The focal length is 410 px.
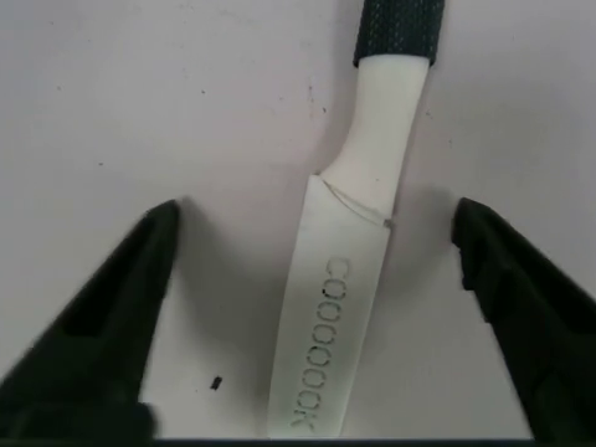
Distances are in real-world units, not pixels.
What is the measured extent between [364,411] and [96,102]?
136 mm

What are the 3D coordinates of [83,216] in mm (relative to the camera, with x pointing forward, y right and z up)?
(132, -70, 2)

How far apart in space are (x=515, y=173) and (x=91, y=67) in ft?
0.459

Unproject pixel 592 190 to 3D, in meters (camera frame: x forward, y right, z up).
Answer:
(0.133, 0.096, 0.011)

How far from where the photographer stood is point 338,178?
4.80 inches

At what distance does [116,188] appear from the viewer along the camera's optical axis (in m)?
0.131

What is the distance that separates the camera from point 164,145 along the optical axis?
13.0 cm

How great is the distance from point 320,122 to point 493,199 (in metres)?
0.061

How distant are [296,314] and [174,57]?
3.54 inches

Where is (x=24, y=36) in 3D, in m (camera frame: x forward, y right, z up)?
(0.126, -0.087, 0.059)

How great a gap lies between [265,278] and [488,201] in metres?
0.077

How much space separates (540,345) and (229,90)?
0.107 m

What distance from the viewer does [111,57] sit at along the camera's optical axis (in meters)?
0.127

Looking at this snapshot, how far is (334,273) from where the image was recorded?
12.6cm

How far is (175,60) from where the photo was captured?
12.7 cm

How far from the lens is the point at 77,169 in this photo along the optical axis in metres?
0.130

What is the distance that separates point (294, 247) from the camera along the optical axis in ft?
0.416

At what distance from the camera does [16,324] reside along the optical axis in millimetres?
135
